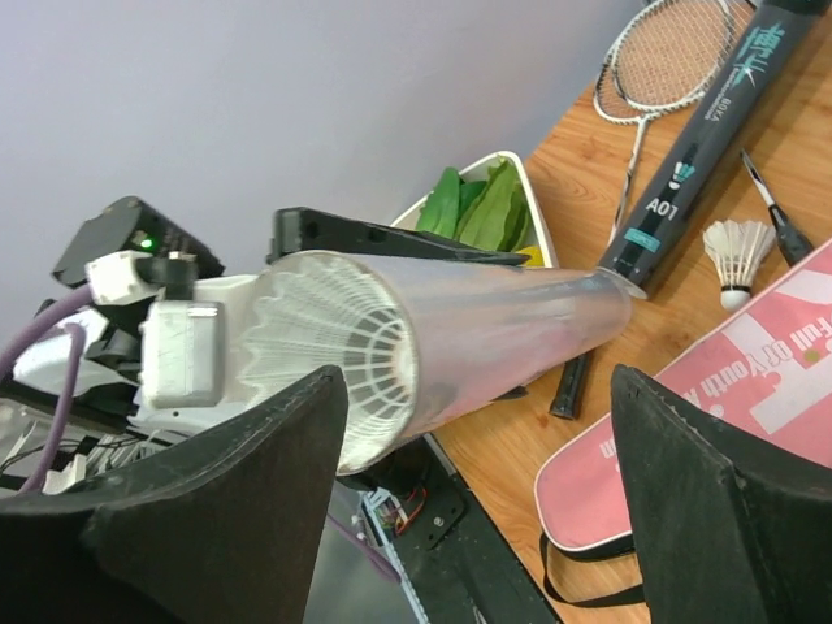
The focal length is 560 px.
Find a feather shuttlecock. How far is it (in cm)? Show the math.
Position in the image: (739, 243)
Edges: (739, 222), (739, 307)
Size in pixels = 307 − 222 = 85 px
Real size ≈ 8.0 cm
Distance = focal length × real size ÷ size in pixels = 560 × 8.0 ÷ 85 = 52.7 cm
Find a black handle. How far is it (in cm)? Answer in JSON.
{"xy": [559, 412], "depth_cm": 59.2}
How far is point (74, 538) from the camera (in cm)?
5.0
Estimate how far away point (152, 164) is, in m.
0.68
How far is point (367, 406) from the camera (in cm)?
17.0
